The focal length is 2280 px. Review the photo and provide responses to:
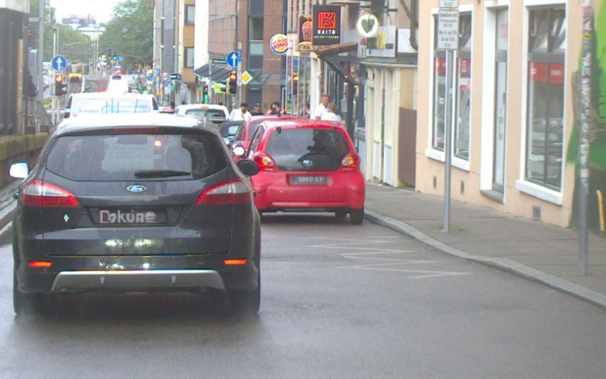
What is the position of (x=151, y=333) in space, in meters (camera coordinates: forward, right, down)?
(15.47, -1.02, 0.97)

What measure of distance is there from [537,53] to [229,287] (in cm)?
1717

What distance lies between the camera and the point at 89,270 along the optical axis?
15.4m

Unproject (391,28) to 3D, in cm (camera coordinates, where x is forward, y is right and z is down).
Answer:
(4749, 184, -332)

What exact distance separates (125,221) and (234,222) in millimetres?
744

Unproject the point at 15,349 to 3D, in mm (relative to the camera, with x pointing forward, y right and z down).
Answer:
(14460, -1829, 1014)

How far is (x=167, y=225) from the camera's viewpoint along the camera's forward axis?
15.5 meters

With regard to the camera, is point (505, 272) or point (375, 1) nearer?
point (505, 272)

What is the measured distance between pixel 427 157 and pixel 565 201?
1453 centimetres

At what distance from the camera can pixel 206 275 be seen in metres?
15.7

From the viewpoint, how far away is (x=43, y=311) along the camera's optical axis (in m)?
15.9

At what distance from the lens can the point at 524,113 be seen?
35235 millimetres

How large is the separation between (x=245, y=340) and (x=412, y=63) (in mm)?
30866

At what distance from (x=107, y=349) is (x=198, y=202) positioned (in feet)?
4.24

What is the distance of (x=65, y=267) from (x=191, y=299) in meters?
1.12

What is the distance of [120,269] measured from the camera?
50.4 feet

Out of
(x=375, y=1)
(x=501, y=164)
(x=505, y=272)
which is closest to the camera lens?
(x=505, y=272)

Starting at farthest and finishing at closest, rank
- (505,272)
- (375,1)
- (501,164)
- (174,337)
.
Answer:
(375,1)
(501,164)
(505,272)
(174,337)

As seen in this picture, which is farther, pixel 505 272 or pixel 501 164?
pixel 501 164

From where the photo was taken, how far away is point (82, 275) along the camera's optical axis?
1548 cm

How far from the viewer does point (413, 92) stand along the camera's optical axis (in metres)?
47.4

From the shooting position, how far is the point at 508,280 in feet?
66.1
